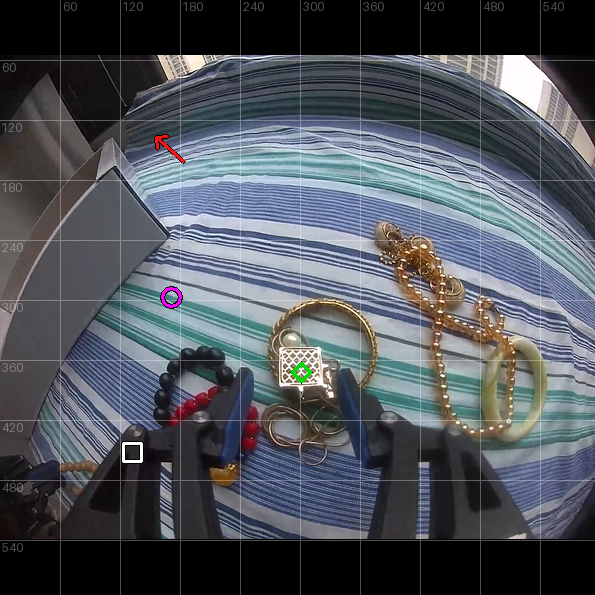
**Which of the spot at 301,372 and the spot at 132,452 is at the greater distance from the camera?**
The spot at 301,372.

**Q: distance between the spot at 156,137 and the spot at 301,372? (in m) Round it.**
0.61 meters.

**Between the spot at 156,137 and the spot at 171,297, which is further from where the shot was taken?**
The spot at 156,137.

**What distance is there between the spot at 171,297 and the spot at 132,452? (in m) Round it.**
0.15 meters.

